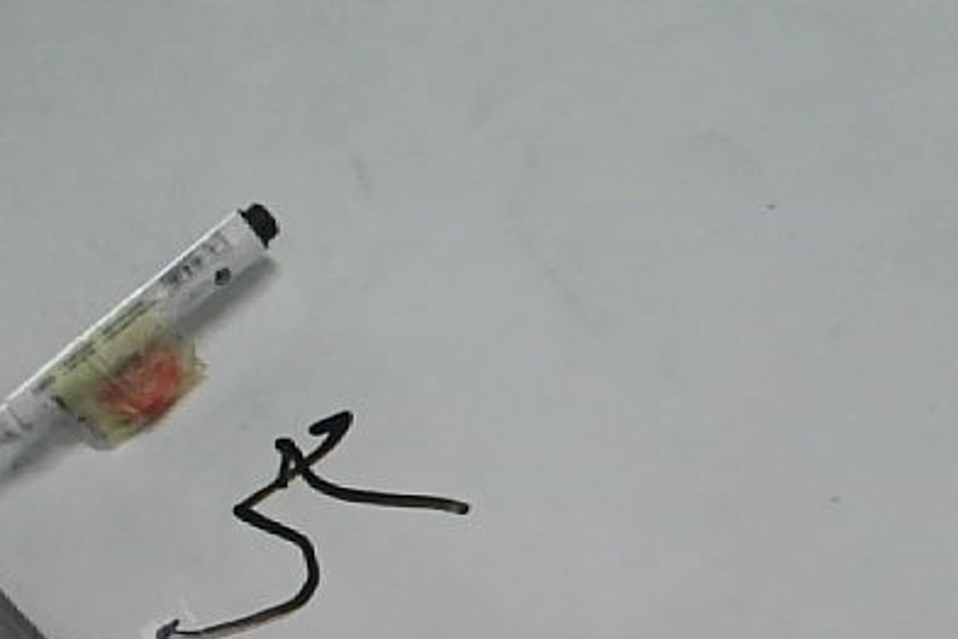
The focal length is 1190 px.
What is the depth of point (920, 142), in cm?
33.5
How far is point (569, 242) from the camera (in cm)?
36.7
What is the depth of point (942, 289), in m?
0.314
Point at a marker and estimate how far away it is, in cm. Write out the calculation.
Pixel: (123, 371)
Opposite edges: (101, 320), (169, 403)
Size in the image = sqrt((169 - 101)^2 + (403 - 320)^2) = 107 px
True size ≈ 3.6 cm
Depth = focal length * true size / size in the image = 1190 * 3.6 / 107 = 40.0 cm
